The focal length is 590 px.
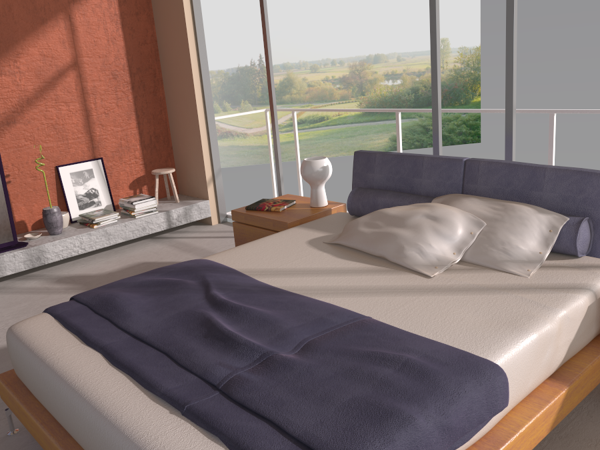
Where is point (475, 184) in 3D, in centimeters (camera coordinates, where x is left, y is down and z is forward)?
(-97, -23, 332)

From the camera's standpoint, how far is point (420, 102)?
22.7 meters

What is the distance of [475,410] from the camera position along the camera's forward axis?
184 cm

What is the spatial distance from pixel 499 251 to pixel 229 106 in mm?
20411

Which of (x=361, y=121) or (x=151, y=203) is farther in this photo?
(x=361, y=121)

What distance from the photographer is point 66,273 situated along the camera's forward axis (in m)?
5.00

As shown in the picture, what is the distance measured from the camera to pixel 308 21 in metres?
21.7

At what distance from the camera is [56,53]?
5341 mm

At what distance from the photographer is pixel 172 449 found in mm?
1674

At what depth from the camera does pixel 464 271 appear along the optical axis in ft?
9.13

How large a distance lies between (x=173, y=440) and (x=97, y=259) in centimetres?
389

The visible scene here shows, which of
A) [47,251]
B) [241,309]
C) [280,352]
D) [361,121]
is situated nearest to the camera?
[280,352]

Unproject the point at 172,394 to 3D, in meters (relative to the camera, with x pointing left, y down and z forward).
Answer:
(0.41, 0.55, 1.90)

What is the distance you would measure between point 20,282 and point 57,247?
1.33 ft

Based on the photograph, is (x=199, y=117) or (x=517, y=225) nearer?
(x=517, y=225)

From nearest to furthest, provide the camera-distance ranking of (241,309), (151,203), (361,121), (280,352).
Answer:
(280,352)
(241,309)
(151,203)
(361,121)

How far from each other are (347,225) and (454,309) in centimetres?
106

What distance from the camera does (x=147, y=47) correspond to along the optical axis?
5.94 m

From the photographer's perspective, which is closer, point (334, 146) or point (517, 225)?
point (517, 225)

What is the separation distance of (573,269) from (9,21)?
4824 millimetres

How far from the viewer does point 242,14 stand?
2148cm

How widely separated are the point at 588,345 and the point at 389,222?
1079mm

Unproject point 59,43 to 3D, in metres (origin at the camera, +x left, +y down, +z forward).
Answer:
(2.20, -1.67, 5.34)
